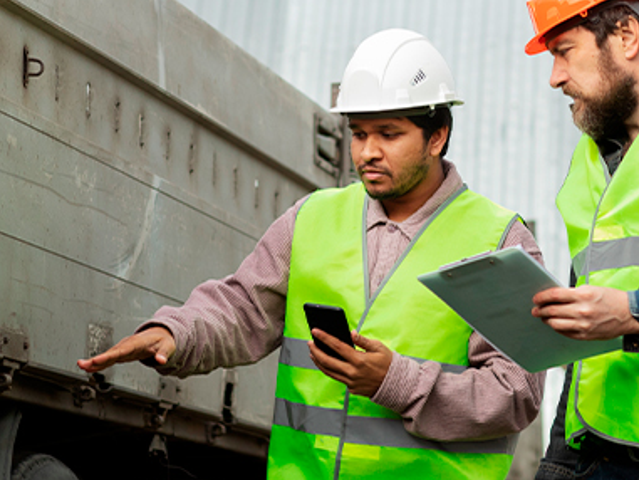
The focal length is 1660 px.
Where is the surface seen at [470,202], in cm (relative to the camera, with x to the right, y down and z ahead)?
(37, -9, 411)

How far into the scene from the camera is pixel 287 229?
13.7 feet

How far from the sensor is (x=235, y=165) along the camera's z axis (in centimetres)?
631

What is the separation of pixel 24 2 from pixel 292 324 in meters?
1.35

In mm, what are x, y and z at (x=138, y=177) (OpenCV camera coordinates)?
(-587, -204, 5367)

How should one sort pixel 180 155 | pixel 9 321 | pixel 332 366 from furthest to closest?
pixel 180 155 > pixel 9 321 > pixel 332 366

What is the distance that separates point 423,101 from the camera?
13.4ft

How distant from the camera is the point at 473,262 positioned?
126 inches

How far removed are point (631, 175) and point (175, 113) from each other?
2.56 metres

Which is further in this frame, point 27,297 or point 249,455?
point 249,455

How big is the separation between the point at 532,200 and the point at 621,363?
10.8 metres

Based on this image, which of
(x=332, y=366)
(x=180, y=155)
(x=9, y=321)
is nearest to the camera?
(x=332, y=366)

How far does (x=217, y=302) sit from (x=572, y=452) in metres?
0.95

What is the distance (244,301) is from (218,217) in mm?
1963

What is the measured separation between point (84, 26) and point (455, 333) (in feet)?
5.81

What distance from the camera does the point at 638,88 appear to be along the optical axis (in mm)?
3596

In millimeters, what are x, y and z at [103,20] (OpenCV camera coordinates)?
(-677, -685, 5177)

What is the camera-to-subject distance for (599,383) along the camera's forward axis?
11.5 ft

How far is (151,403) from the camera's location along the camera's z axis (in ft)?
17.8

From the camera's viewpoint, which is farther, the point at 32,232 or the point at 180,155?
the point at 180,155

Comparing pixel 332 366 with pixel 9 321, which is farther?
pixel 9 321

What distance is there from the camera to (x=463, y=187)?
165 inches

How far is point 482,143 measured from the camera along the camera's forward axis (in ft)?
47.7
